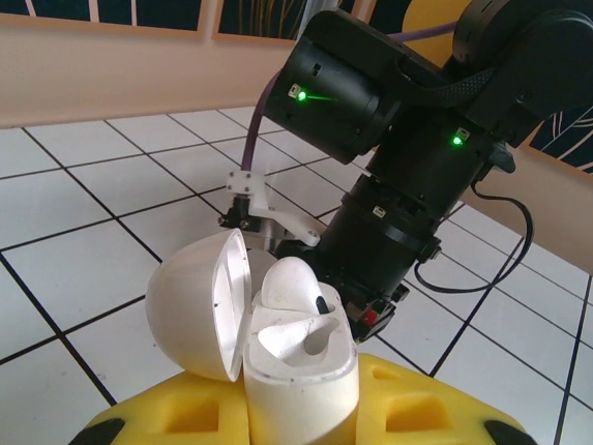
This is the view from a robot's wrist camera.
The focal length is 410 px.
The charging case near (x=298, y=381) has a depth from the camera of 6.2 cm.
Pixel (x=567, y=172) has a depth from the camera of 63.2 cm.
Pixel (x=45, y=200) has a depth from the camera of 37.7 cm.
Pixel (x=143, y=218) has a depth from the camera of 39.7 cm.
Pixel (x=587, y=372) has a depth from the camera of 40.2 cm.
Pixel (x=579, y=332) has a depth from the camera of 45.4 cm.
